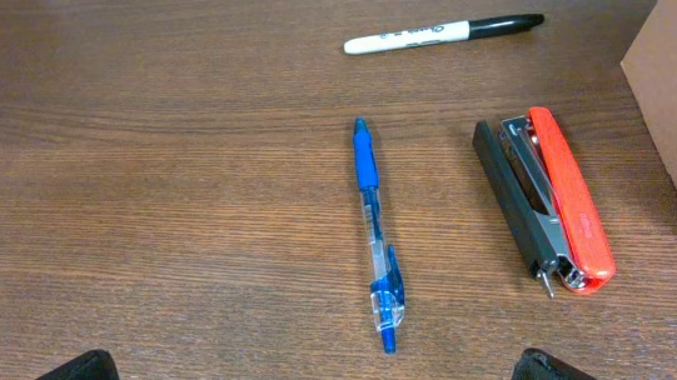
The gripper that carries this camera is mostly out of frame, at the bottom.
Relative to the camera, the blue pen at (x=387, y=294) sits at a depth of 19.3 centimetres.
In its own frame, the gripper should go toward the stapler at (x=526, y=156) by 10.7 centimetres right and 1.2 centimetres up.
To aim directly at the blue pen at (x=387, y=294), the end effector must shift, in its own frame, down.
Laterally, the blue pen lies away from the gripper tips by 3.2 centimetres right.
